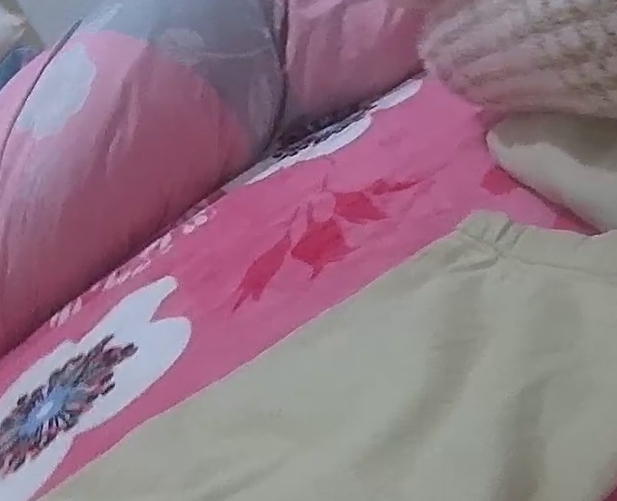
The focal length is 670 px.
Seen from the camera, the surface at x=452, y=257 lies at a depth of 284 mm.
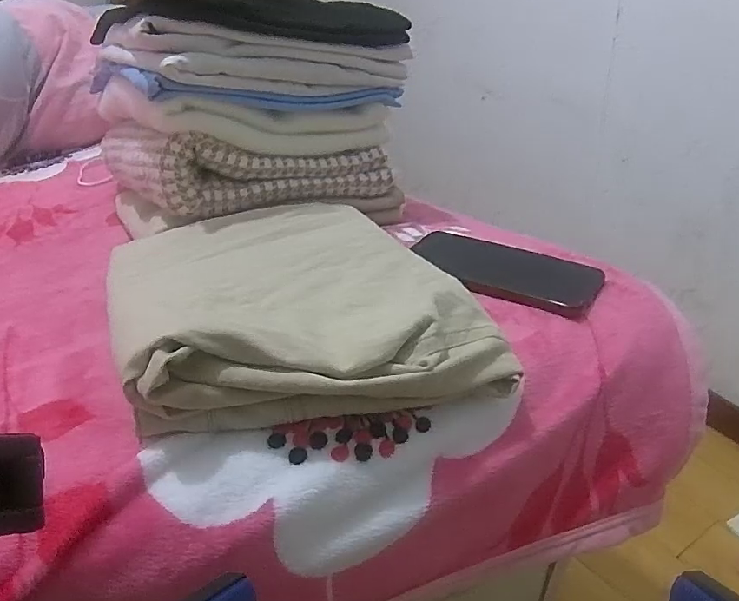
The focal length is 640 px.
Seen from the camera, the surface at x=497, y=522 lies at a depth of 398 mm.
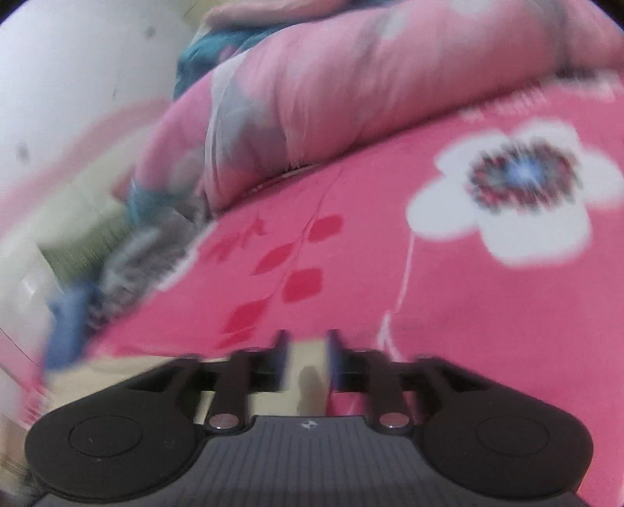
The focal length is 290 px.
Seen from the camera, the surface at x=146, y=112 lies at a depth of 1191 mm.
